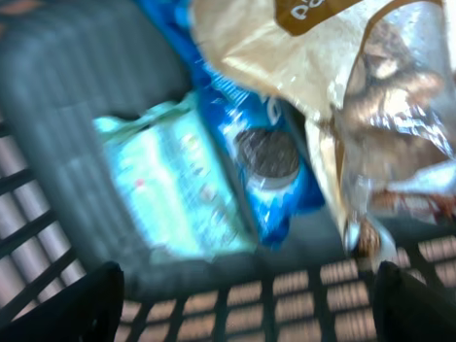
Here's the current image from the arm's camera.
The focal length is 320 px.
Q1. Estimate how far the green packet sits to the left or right of the gripper tips.
A1. left: 5.3 cm

Q2. Determine if the end effector, advanced 29 cm along its pointing direction, would still be short of the green packet.
A2. no

